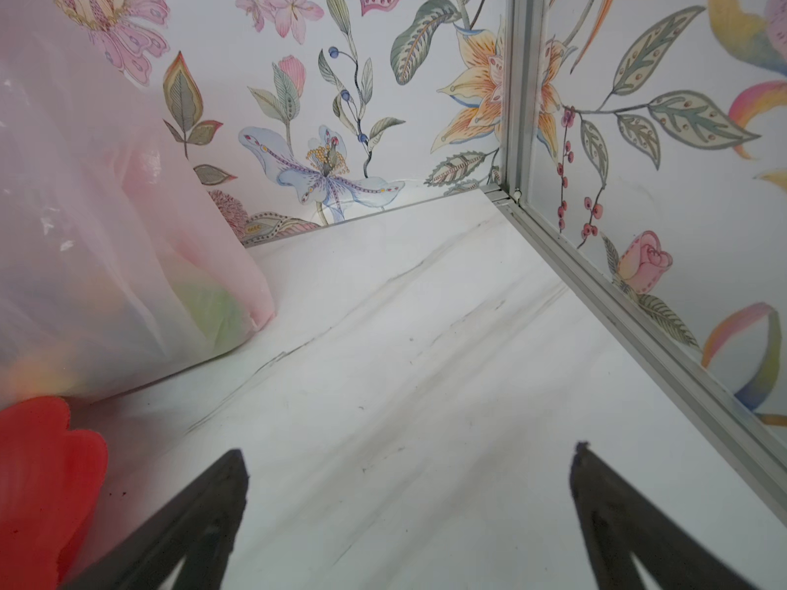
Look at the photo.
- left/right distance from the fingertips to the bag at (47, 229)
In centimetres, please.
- 22.5 cm to the left
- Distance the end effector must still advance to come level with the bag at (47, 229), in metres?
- ~0.142 m
